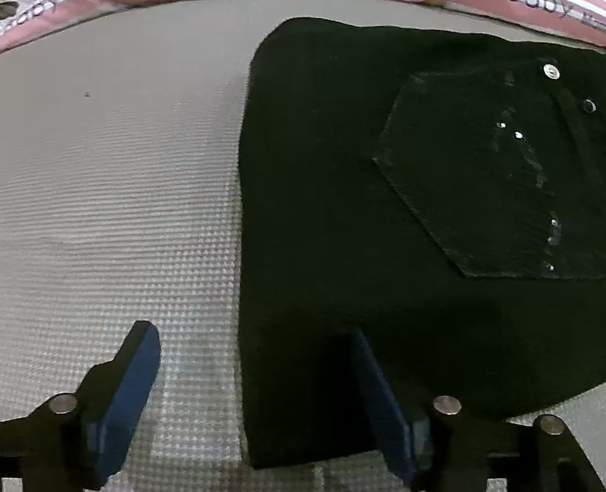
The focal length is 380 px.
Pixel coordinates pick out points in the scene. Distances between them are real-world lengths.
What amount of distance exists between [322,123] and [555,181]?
118 millimetres

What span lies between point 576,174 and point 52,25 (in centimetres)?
49.6

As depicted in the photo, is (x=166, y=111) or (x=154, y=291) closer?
(x=154, y=291)

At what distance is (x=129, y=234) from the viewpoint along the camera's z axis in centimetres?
17.7

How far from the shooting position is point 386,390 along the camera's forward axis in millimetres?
87

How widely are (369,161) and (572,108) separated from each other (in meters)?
0.132

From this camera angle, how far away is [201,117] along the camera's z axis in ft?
0.737

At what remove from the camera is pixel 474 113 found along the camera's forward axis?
171 millimetres

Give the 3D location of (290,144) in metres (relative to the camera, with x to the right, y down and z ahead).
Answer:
(-0.005, -0.043, 0.159)

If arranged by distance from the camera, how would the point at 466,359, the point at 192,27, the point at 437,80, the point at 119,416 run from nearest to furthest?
1. the point at 119,416
2. the point at 466,359
3. the point at 437,80
4. the point at 192,27

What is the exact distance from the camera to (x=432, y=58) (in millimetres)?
185

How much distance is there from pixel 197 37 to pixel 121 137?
133 millimetres

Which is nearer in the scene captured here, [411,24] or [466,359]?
[466,359]

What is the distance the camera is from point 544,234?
0.474 ft

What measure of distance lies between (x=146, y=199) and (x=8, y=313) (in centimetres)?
9.6

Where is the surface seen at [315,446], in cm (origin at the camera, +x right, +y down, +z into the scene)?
(0.6, 6.6, 11.4)

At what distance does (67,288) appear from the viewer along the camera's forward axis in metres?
0.159

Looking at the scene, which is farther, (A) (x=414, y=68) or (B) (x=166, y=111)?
(B) (x=166, y=111)

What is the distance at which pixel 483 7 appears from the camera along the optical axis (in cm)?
32.5

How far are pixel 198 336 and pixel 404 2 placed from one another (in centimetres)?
38.1

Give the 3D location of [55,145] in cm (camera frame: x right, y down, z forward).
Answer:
(-16.5, -6.7, 21.4)

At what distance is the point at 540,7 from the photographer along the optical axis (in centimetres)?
30.9

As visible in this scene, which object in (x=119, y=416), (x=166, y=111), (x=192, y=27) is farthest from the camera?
(x=192, y=27)
